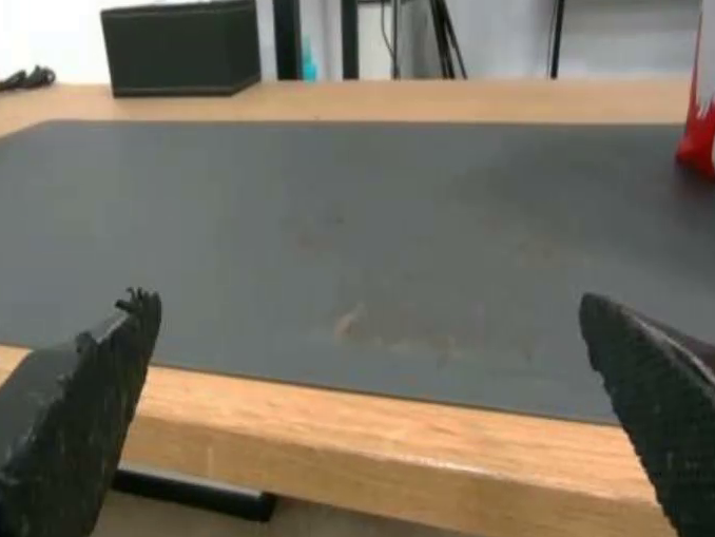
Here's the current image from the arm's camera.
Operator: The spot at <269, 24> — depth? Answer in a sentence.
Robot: The spot at <269, 24> is at a depth of 1074 millimetres.
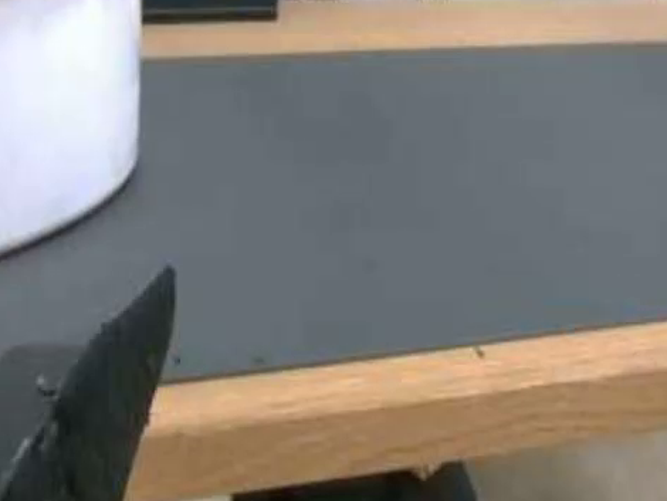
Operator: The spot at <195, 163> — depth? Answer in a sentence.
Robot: The spot at <195, 163> is at a depth of 405 millimetres.
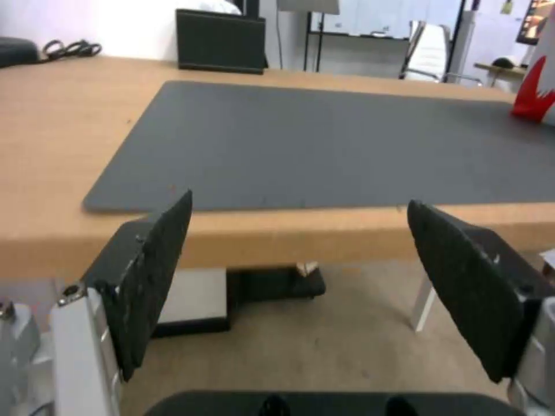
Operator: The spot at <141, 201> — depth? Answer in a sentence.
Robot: The spot at <141, 201> is at a depth of 209 millimetres.
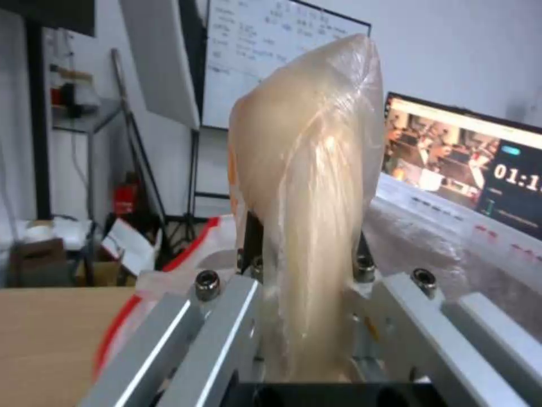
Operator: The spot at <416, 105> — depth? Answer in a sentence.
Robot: The spot at <416, 105> is at a depth of 1127 millimetres.
